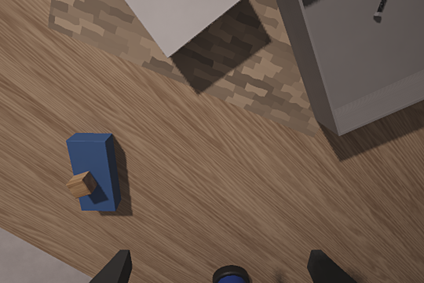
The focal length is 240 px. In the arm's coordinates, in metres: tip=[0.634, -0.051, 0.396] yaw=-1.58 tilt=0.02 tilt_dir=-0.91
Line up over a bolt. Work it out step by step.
Bolt: at (380, 8)
Spot straight below the gripper: (205, 111)
Gap right in the picture ≈ 0.255 m
Gap up in the picture ≈ 0.156 m
Picture right, in the arm's axes = (cos(yaw), sin(yaw)) = (cos(-1.58), sin(-1.58)) = (-0.009, -1.000)
Picture up, in the arm's axes = (-sin(yaw), cos(yaw)) = (1.000, -0.009)
Move = gap right · picture right + gap up · picture up = 0.255 · (-0.009, -1.000) + 0.156 · (1.000, -0.009) = (0.154, -0.256) m
Target = tip + move = (0.634, -0.051) + (0.154, -0.256) = (0.788, -0.307) m
Distance to move = √(0.154² + (-0.256)²) = 0.299 m
Lined up to begin with (within 0.02 m)? 0.299 ≥ 0.02, so no
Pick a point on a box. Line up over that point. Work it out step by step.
Box: at (99, 165)
Spot straight below the gripper: (205, 111)
Gap right in the picture ≈ -0.186 m
Gap up in the picture ≈ -0.087 m
Picture right, in the arm's axes = (cos(yaw), sin(yaw)) = (cos(-1.58), sin(-1.58)) = (-0.009, -1.000)
Picture up, in the arm's axes = (-sin(yaw), cos(yaw)) = (1.000, -0.009)
Move = gap right · picture right + gap up · picture up = -0.186 · (-0.009, -1.000) + (-0.087) · (1.000, -0.009) = (-0.085, 0.187) m
Target = tip + move = (0.634, -0.051) + (-0.085, 0.187) = (0.549, 0.136) m
Distance to move = √((-0.085)² + 0.187²) = 0.205 m
Lined up to begin with (within 0.02 m)? 0.205 ≥ 0.02, so no
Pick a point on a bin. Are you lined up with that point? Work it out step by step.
Bin: at (369, 56)
Spot straight below the gripper: (205, 111)
Gap right in the picture ≈ 0.262 m
Gap up in the picture ≈ 0.090 m
Picture right, in the arm's axes = (cos(yaw), sin(yaw)) = (cos(-1.58), sin(-1.58)) = (-0.009, -1.000)
Picture up, in the arm's axes = (-sin(yaw), cos(yaw)) = (1.000, -0.009)
Move = gap right · picture right + gap up · picture up = 0.262 · (-0.009, -1.000) + 0.090 · (1.000, -0.009) = (0.088, -0.263) m
Target = tip + move = (0.634, -0.051) + (0.088, -0.263) = (0.722, -0.314) m
Distance to move = √(0.088² + (-0.263)²) = 0.277 m
Lined up (within 0.02 m)? 0.277 ≥ 0.02, so no
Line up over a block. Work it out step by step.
Block: at (82, 185)
Spot straight below the gripper: (205, 111)
Gap right in the picture ≈ -0.207 m
Gap up in the picture ≈ -0.107 m
Picture right, in the arm's axes = (cos(yaw), sin(yaw)) = (cos(-1.58), sin(-1.58)) = (-0.009, -1.000)
Picture up, in the arm's axes = (-sin(yaw), cos(yaw)) = (1.000, -0.009)
Move = gap right · picture right + gap up · picture up = -0.207 · (-0.009, -1.000) + (-0.107) · (1.000, -0.009) = (-0.105, 0.208) m
Target = tip + move = (0.634, -0.051) + (-0.105, 0.208) = (0.529, 0.157) m
Distance to move = √((-0.105)² + 0.208²) = 0.233 m
Lined up to begin with (within 0.02 m)? 0.233 ≥ 0.02, so no
